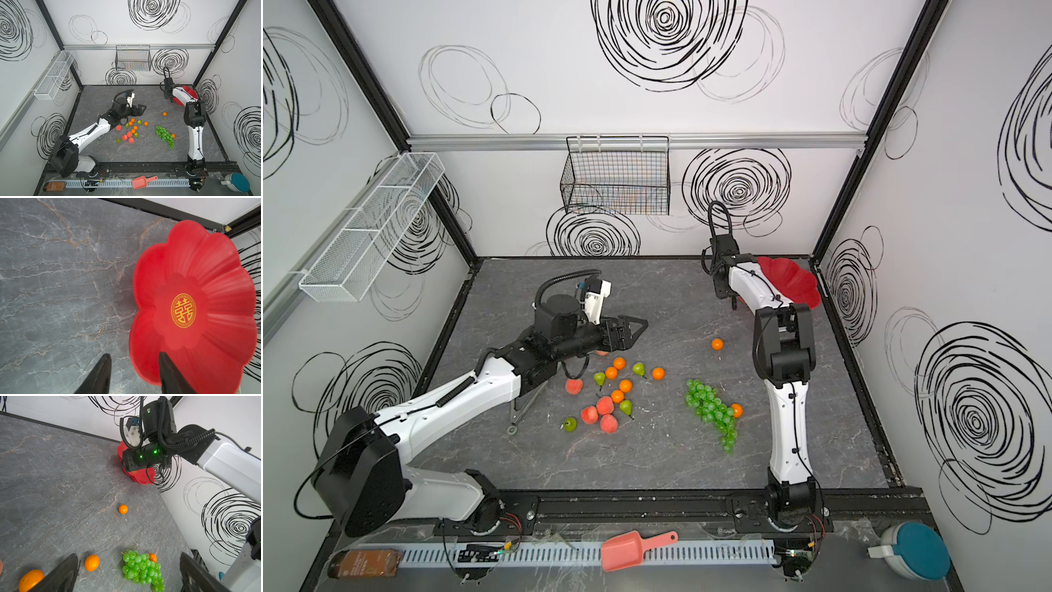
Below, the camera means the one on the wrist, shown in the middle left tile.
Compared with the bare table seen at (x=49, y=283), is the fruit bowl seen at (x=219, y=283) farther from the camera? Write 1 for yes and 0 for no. 1
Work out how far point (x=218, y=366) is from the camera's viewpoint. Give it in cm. About 18.7 centimetres
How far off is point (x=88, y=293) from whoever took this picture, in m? About 0.155 metres
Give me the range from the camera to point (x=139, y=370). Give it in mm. About 116 millimetres
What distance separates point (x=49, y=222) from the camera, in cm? About 14.5 centimetres
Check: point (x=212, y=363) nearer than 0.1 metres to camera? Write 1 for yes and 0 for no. 0
